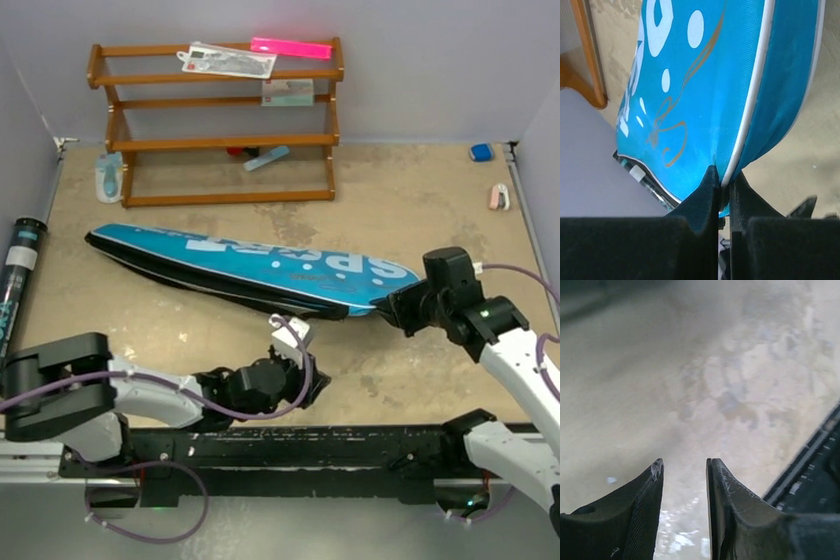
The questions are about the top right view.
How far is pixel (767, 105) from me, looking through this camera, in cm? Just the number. 11
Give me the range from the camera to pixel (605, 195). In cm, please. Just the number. 83
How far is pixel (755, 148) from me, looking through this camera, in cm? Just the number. 11
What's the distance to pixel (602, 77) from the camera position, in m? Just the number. 0.62
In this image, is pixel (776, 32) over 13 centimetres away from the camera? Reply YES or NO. NO
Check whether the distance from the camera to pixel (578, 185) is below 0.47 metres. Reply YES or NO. NO
